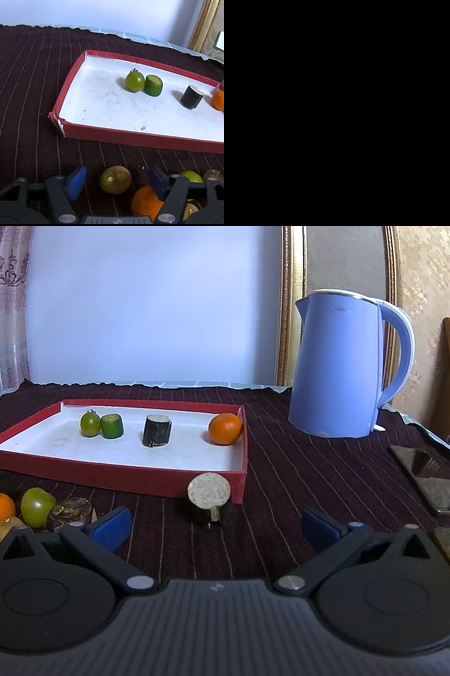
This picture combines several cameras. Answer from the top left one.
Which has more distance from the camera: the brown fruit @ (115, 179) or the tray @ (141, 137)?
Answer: The tray.
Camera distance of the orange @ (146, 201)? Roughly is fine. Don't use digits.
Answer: One hundred thirty-three millimetres.
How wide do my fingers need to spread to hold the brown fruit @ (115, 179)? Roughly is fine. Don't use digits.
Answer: Thirty millimetres.
